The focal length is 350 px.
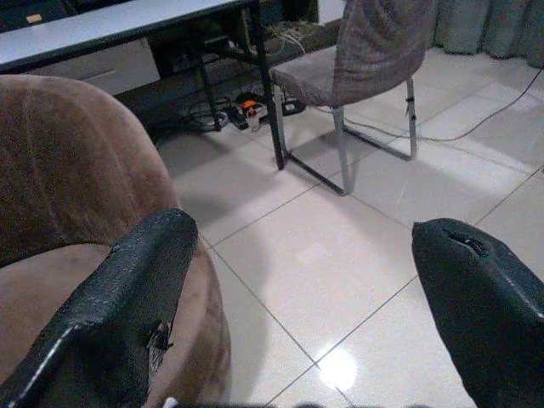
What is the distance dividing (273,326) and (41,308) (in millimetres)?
566

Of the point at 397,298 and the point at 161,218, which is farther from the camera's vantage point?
the point at 397,298

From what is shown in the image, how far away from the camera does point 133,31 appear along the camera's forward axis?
36.44 inches

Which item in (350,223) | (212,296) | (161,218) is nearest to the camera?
(161,218)

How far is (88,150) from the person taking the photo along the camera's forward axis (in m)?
0.65

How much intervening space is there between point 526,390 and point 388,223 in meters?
1.20

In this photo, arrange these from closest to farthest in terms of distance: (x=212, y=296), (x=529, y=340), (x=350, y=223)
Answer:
1. (x=529, y=340)
2. (x=212, y=296)
3. (x=350, y=223)

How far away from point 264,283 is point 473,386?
104.9 cm

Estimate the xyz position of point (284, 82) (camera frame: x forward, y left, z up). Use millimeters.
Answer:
(1348, -35, 471)

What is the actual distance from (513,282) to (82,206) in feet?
2.55

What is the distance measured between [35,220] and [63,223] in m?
0.06

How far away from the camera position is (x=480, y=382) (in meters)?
0.07

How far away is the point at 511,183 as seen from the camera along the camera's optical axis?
1265 mm

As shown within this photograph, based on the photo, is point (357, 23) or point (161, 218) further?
point (357, 23)

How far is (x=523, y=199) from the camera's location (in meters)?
1.20

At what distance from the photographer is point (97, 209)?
0.69m

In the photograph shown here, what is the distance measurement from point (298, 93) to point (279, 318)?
0.80 metres

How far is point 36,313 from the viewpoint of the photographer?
0.63 metres

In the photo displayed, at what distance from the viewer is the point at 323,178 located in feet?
4.73

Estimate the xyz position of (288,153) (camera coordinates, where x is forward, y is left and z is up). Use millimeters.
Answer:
(1607, -62, 231)

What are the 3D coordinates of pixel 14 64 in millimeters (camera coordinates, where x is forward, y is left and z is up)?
(832, 626, 335)

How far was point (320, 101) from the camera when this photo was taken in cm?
118.8

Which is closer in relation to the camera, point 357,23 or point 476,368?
point 476,368
